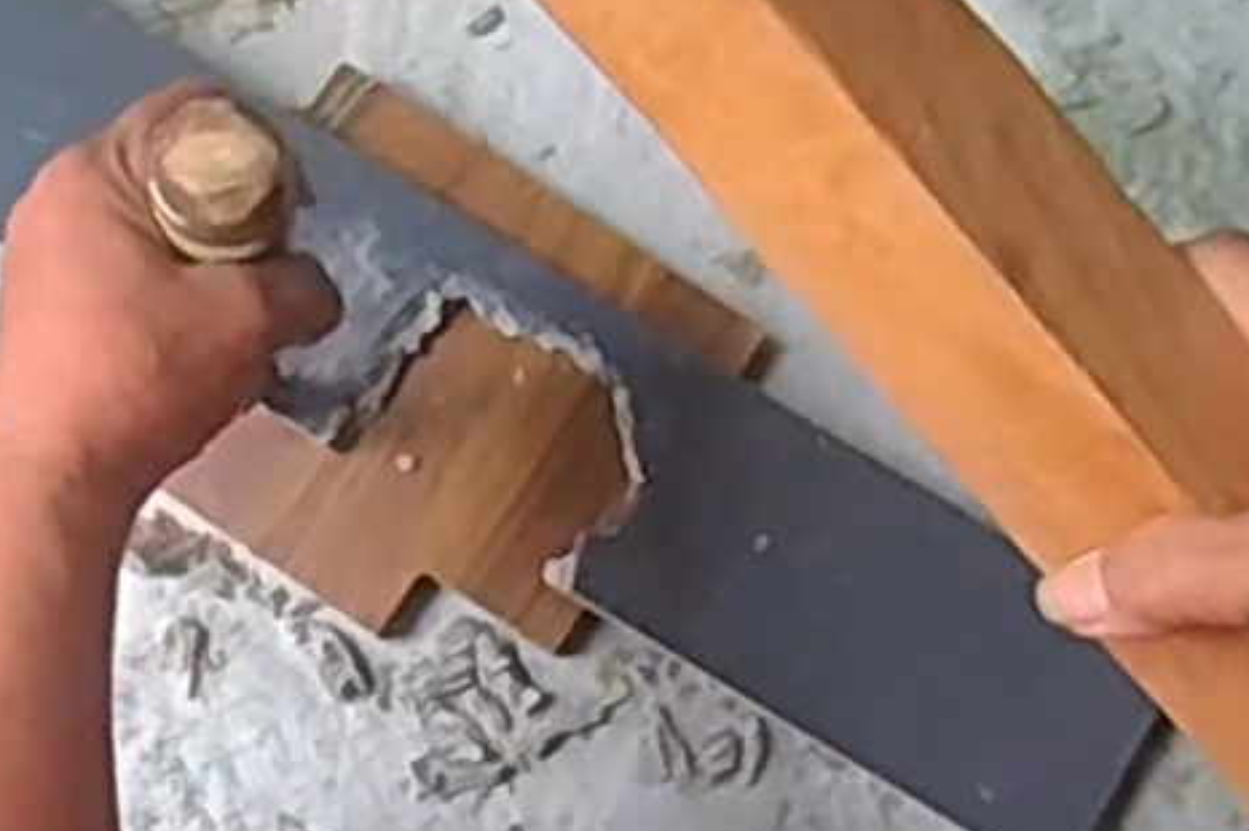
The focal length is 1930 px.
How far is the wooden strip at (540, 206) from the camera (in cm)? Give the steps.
Edges: (322, 84), (773, 361)
True size ≈ 19.4 cm
Apparent size = √((773 − 322)² + (361 − 84)²) = 529 px
Distance from the camera = focal length × true size / apparent size = 1930 × 19.4 / 529 = 70.8 cm
